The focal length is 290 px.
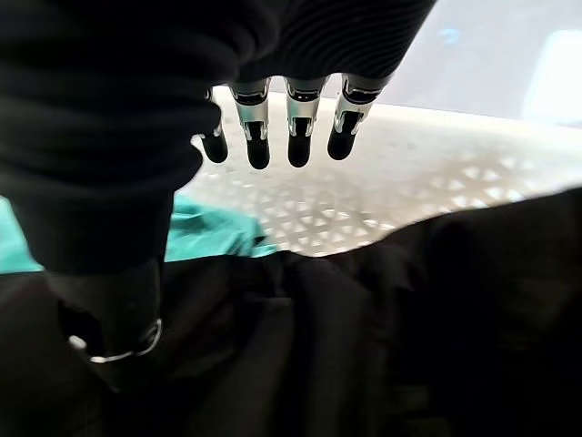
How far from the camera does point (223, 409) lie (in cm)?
11.4

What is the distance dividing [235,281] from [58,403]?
8.8cm

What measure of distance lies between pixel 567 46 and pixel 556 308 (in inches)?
12.41

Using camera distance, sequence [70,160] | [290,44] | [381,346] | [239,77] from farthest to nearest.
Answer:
[381,346] > [239,77] > [290,44] > [70,160]

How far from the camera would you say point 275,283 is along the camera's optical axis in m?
0.16

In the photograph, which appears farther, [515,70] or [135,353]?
[515,70]

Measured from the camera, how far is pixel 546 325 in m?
0.13

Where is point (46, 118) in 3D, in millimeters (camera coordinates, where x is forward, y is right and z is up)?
(45, -36, 18)

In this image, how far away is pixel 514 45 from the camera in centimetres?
30.0

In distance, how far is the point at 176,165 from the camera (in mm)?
61

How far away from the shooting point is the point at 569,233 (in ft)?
0.47

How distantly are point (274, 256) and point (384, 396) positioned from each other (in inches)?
3.86

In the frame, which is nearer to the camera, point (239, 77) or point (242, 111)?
point (239, 77)

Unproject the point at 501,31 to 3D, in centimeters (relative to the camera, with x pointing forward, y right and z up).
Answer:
(30.2, 23.8, 21.2)

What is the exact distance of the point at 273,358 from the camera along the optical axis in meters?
0.12

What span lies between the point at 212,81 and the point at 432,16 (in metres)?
0.39

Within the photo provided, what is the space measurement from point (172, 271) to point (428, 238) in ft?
0.50

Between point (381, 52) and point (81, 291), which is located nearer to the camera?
point (81, 291)

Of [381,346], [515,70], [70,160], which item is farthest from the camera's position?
[515,70]

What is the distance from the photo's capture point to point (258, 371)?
0.12 m

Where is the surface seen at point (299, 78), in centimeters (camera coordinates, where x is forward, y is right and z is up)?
(9.7, 0.8, 5.1)

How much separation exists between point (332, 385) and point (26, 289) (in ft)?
0.50

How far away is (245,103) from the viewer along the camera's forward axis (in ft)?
0.48
